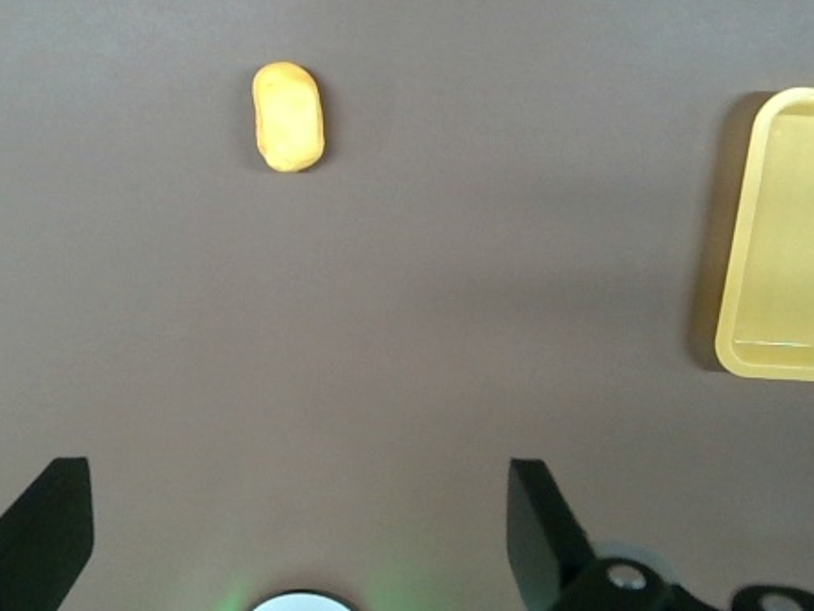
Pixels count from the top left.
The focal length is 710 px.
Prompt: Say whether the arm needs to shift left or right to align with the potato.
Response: left

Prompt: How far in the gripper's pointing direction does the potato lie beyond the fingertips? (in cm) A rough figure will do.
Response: 42 centimetres

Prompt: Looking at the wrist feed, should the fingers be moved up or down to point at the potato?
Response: up

